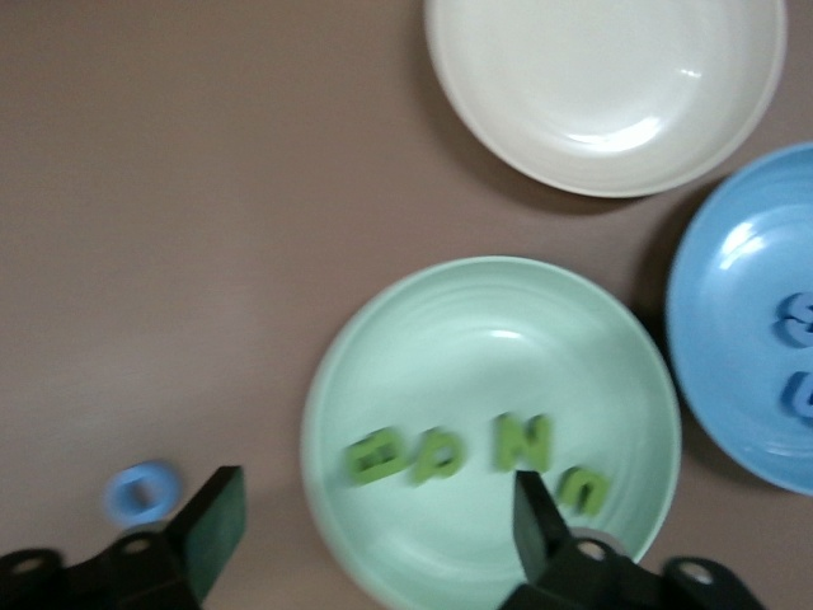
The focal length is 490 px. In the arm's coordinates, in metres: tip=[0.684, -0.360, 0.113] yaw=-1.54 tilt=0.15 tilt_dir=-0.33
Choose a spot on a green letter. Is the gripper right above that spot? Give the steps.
Green letter: pixel (517, 441)
Spot straight below the gripper: (382, 435)
Offset right in the image ≈ 0.076 m
Offset up in the image ≈ -0.006 m
Image right, in the arm's axes = (cos(yaw), sin(yaw)) = (cos(-1.54), sin(-1.54)) = (0.031, -1.000)
Image up, in the arm's axes = (-sin(yaw), cos(yaw)) = (1.000, 0.031)
Move = offset right × image right + offset up × image up = 0.076 × (0.031, -1.000) + (-0.006) × (1.000, 0.031) = (-0.004, -0.076) m
New position = tip + move = (0.684, -0.360) + (-0.004, -0.076) = (0.680, -0.436) m
Length of the move = √((-0.004)² + (-0.076)²) = 0.076 m
Lined up (within 0.02 m)? 0.076 ≥ 0.02, so no
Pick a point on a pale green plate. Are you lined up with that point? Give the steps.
Pale green plate: pixel (475, 339)
Spot straight below the gripper: (382, 435)
Offset right in the image ≈ 0.055 m
Offset up in the image ≈ 0.051 m
Image right, in the arm's axes = (cos(yaw), sin(yaw)) = (cos(-1.54), sin(-1.54)) = (0.031, -1.000)
Image up, in the arm's axes = (-sin(yaw), cos(yaw)) = (1.000, 0.031)
Move = offset right × image right + offset up × image up = 0.055 × (0.031, -1.000) + 0.051 × (1.000, 0.031) = (0.053, -0.053) m
New position = tip + move = (0.684, -0.360) + (0.053, -0.053) = (0.737, -0.413) m
Length of the move = √(0.053² + (-0.053)²) = 0.075 m
Lined up (within 0.02 m)? 0.075 ≥ 0.02, so no
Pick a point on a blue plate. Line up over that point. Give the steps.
Blue plate: pixel (741, 282)
Spot straight below the gripper: (382, 435)
Offset right in the image ≈ 0.218 m
Offset up in the image ≈ 0.082 m
Image right, in the arm's axes = (cos(yaw), sin(yaw)) = (cos(-1.54), sin(-1.54)) = (0.031, -1.000)
Image up, in the arm's axes = (-sin(yaw), cos(yaw)) = (1.000, 0.031)
Move = offset right × image right + offset up × image up = 0.218 × (0.031, -1.000) + 0.082 × (1.000, 0.031) = (0.089, -0.215) m
New position = tip + move = (0.684, -0.360) + (0.089, -0.215) = (0.773, -0.575) m
Length of the move = √(0.089² + (-0.215)²) = 0.233 m
Lined up already (within 0.02 m)? 0.233 ≥ 0.02, so no
